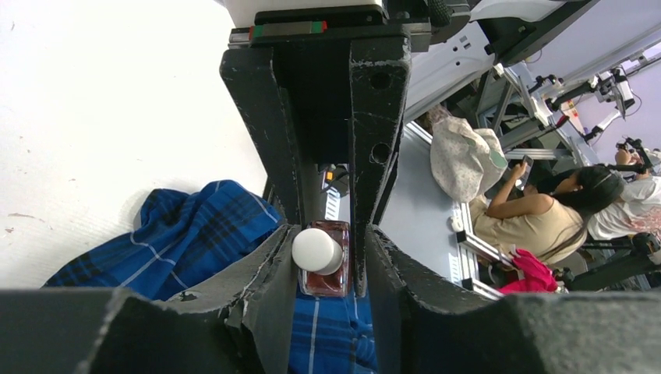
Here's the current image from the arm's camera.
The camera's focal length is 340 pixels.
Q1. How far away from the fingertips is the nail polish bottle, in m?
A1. roughly 0.027 m

